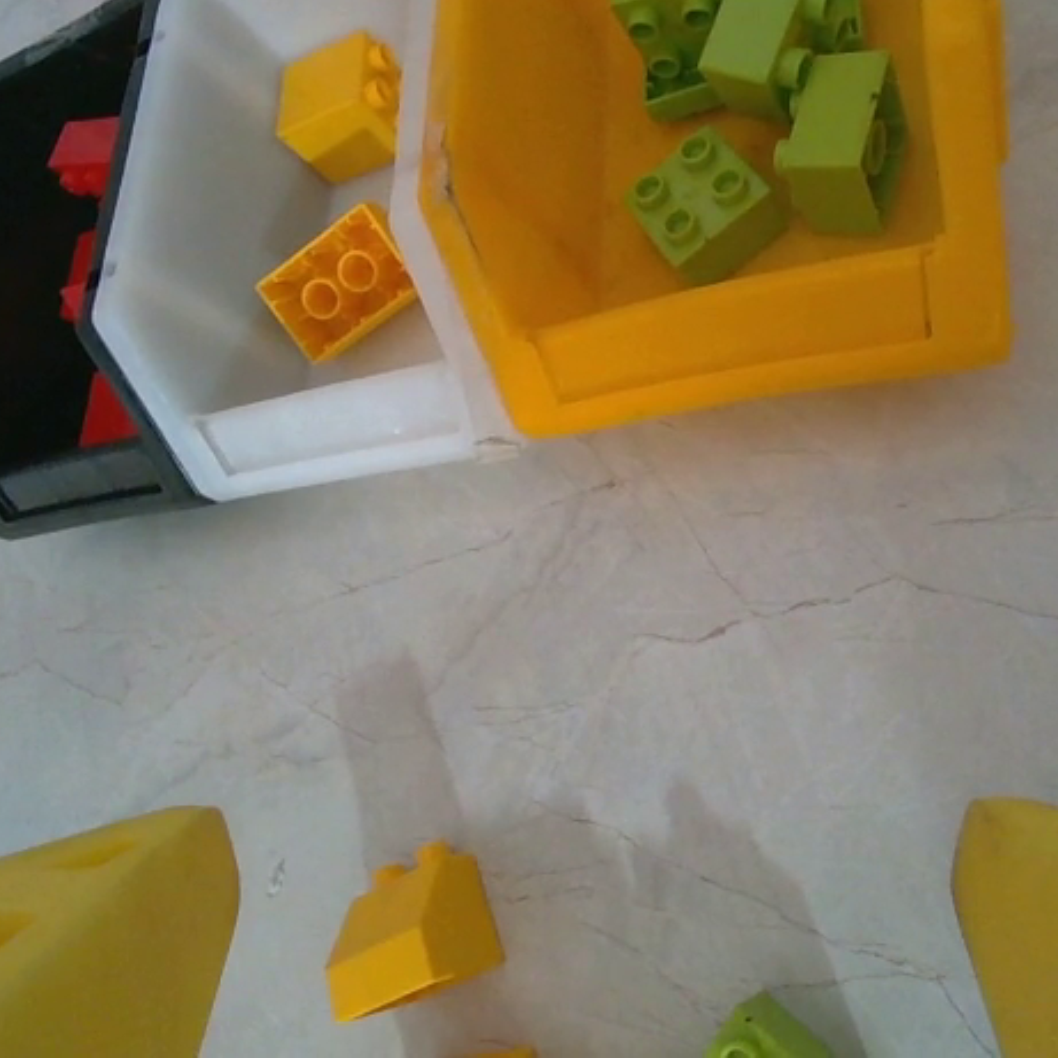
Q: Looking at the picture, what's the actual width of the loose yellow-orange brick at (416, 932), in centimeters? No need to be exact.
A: 4 cm
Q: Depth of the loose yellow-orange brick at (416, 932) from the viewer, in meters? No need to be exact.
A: 0.21 m
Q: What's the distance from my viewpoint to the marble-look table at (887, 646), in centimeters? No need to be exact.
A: 21 cm
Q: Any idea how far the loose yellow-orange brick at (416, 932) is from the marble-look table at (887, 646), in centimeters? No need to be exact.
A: 13 cm
